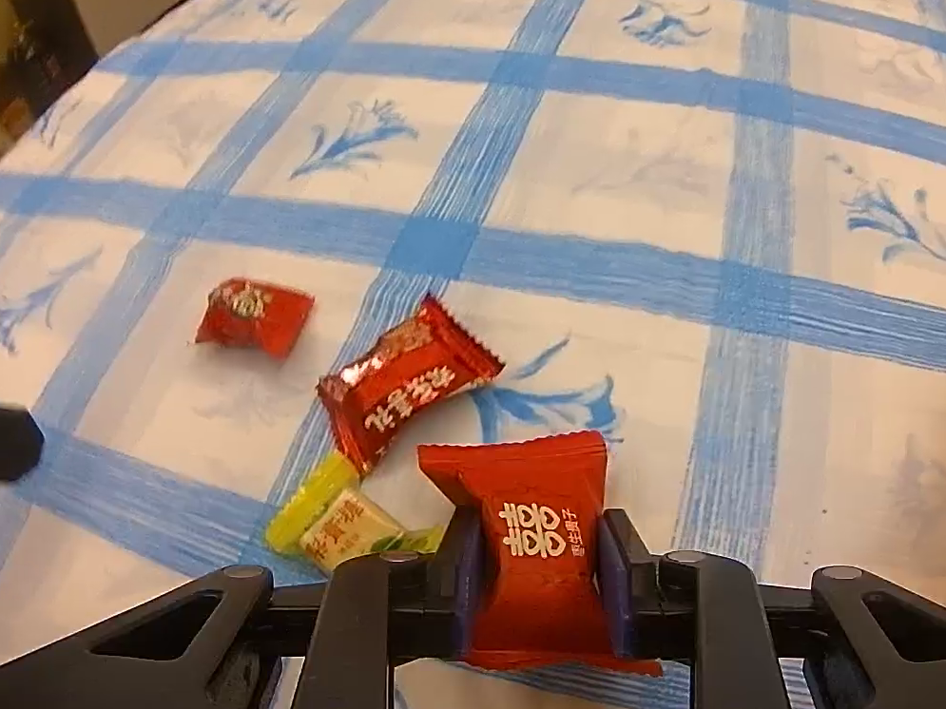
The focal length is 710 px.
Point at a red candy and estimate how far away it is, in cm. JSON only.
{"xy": [427, 355], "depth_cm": 20.5}
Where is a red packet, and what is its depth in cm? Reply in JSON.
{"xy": [247, 313], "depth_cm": 21.3}
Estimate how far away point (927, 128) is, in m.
0.284
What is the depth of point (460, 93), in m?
0.305
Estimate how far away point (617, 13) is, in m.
0.345
